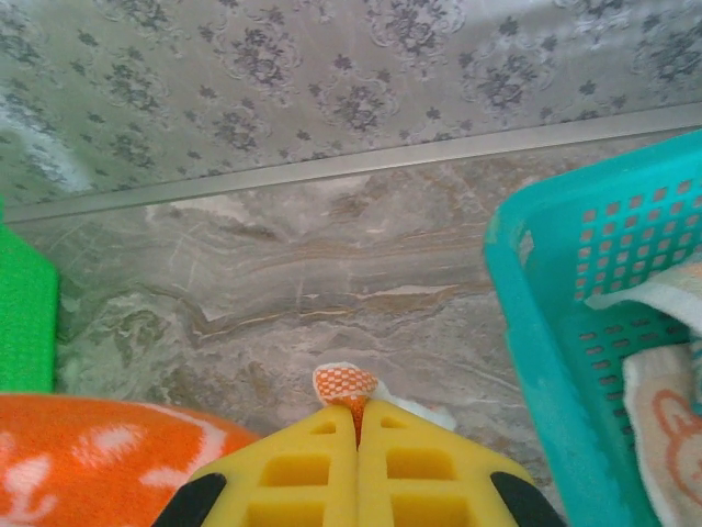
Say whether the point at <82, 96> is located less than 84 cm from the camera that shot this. yes
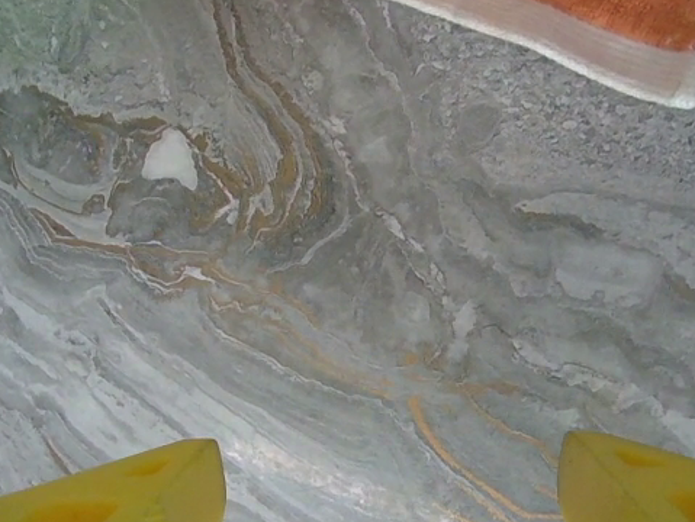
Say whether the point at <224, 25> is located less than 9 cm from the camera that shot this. no
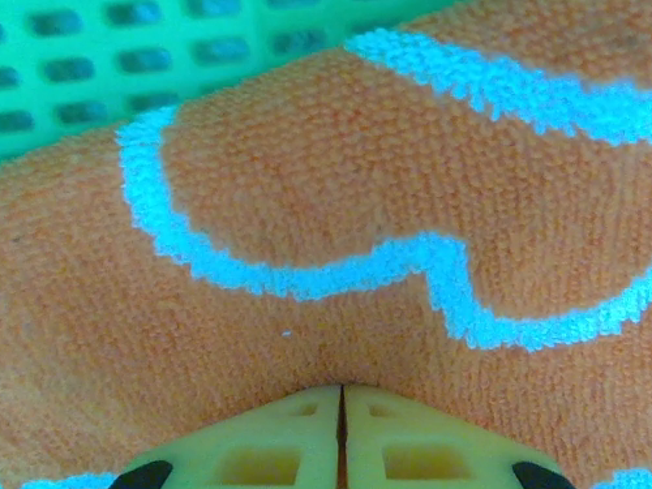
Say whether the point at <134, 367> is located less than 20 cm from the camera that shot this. yes
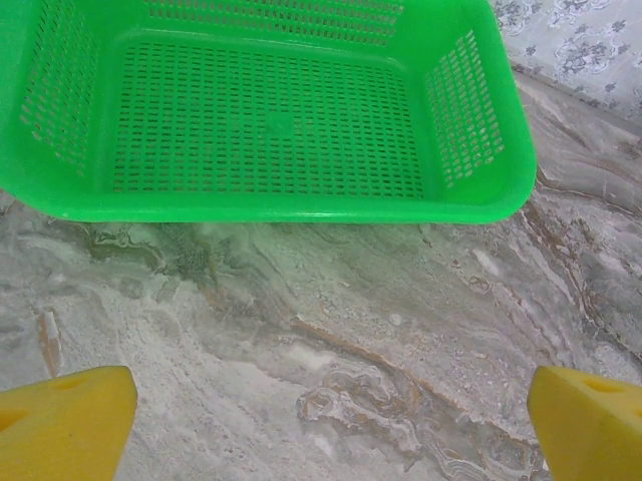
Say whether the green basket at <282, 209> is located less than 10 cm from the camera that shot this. no
